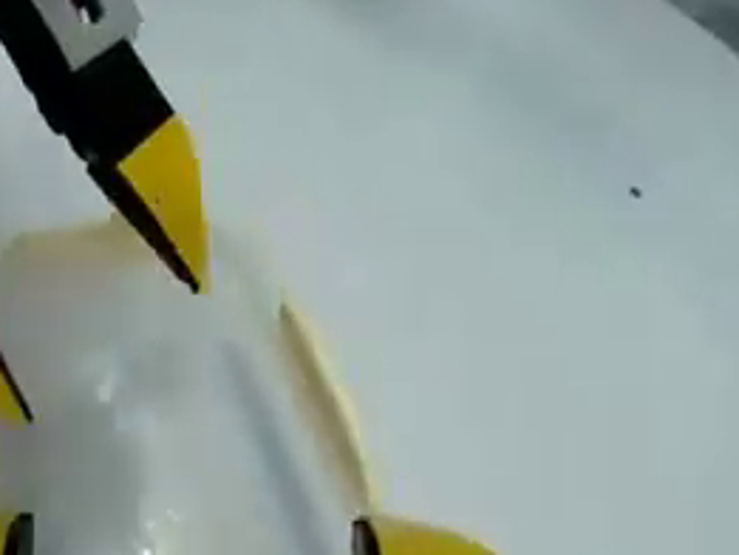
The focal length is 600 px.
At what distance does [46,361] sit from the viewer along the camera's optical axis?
230 mm

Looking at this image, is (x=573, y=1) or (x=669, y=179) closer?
(x=669, y=179)

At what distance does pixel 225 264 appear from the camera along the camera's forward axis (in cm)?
28.9

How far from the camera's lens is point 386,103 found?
0.418 metres

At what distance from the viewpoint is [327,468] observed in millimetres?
235

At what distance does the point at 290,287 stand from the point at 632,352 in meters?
0.198

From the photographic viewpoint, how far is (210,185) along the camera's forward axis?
12.74 inches

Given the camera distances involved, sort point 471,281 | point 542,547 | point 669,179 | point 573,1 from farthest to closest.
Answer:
point 573,1 → point 669,179 → point 471,281 → point 542,547

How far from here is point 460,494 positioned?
242mm

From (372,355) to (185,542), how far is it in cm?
11.8

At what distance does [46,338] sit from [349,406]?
0.137m

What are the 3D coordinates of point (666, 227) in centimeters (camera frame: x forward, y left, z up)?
(40.9, -22.6, 3.3)

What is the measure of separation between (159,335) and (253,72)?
235 millimetres

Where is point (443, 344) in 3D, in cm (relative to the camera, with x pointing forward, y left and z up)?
(29.1, -3.7, -3.2)

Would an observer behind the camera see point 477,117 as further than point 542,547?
Yes

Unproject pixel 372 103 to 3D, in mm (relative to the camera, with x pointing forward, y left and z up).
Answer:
(413, -6, 121)

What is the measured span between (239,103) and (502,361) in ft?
0.765

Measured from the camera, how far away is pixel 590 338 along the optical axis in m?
0.318

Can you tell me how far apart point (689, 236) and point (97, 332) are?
406 millimetres

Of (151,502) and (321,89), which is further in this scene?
(321,89)

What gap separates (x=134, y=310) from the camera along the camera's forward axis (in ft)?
0.849

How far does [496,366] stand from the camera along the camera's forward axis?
289 millimetres

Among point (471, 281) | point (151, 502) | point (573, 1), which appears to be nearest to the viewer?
point (151, 502)
